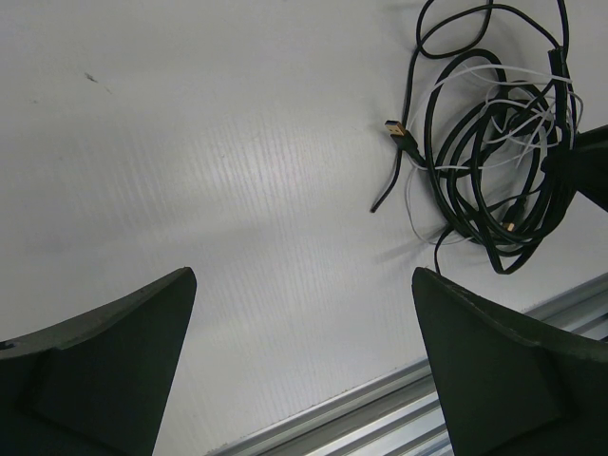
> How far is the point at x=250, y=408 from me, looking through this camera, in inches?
Maybe 11.2 in.
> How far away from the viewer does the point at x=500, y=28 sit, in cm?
Roughly 31.7 cm from the viewpoint.
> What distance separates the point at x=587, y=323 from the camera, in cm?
It's roughly 42.0 cm from the lens.
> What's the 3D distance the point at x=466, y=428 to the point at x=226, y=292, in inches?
Just about 7.6 in.
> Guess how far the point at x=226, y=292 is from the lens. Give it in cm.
26.5 cm, roughly.
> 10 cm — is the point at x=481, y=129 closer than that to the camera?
No.
